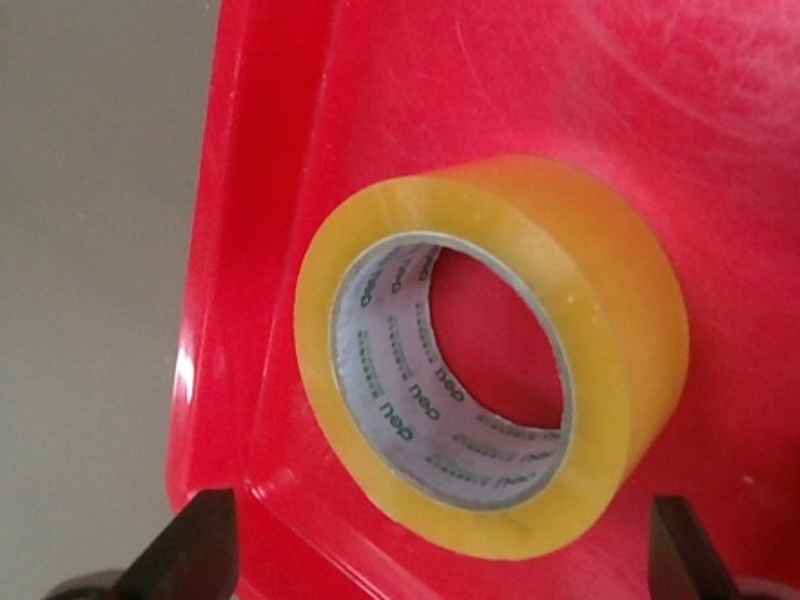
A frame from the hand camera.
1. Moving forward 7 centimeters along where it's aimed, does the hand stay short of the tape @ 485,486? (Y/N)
N.
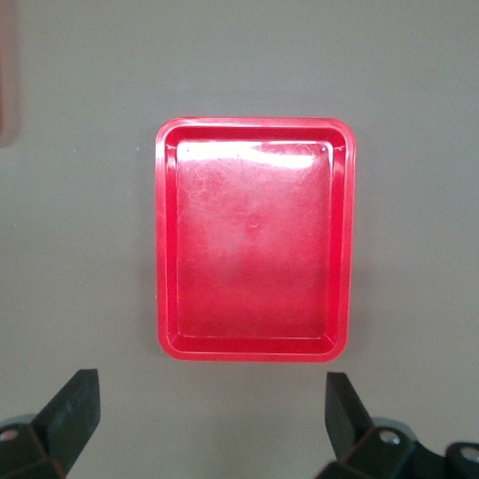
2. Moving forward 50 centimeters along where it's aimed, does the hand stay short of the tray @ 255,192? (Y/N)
N.
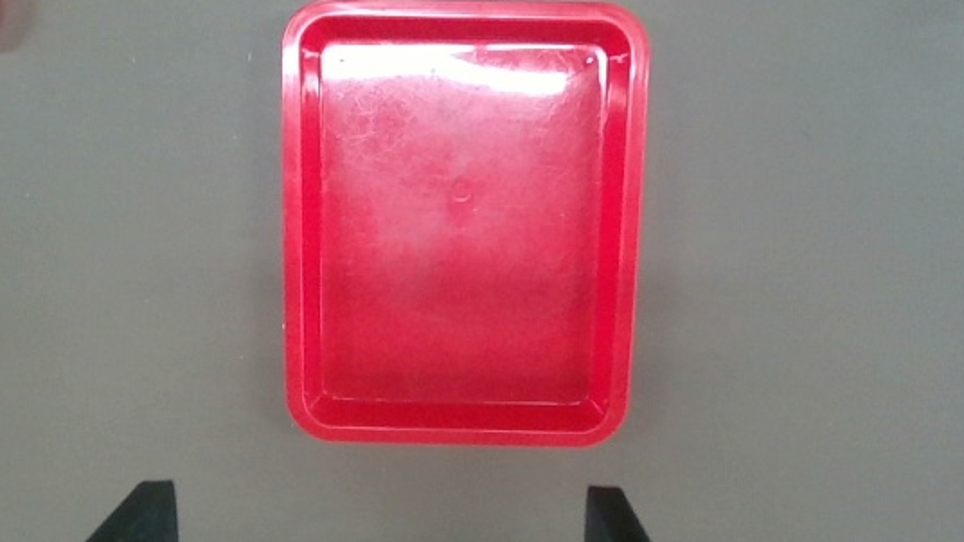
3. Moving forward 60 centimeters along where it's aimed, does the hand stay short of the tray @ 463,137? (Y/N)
N.
